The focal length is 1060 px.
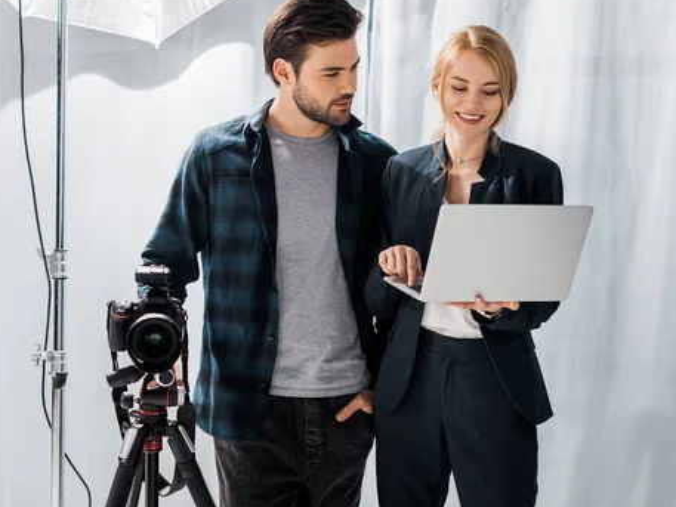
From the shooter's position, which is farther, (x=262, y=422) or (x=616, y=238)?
(x=616, y=238)

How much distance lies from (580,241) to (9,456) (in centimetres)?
179

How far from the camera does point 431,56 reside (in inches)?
89.1

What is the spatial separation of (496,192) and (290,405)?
0.49 metres

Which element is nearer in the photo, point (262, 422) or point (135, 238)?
point (262, 422)

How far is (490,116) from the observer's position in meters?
1.68

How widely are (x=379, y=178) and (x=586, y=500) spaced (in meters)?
0.91

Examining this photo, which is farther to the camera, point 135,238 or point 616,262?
point 135,238

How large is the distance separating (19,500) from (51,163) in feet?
2.93

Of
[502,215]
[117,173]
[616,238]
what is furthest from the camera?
[117,173]

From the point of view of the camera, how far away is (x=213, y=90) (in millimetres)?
2480

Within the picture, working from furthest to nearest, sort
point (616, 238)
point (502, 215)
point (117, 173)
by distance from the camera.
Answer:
point (117, 173) → point (616, 238) → point (502, 215)

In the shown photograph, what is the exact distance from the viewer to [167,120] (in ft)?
8.38

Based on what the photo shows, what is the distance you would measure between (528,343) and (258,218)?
19.2 inches

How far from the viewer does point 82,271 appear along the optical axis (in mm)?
2650

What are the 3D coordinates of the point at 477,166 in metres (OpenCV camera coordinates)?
(0.23, -0.14, 1.72)

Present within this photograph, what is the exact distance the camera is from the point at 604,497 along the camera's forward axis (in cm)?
226

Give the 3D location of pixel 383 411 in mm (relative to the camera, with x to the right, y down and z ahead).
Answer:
(75, 257, 1719)

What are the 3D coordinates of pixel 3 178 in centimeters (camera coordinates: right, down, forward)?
(-86, -19, 270)

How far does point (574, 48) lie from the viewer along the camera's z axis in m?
2.18

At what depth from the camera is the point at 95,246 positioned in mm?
2638

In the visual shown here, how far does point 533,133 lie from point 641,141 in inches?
8.6

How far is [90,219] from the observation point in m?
2.64
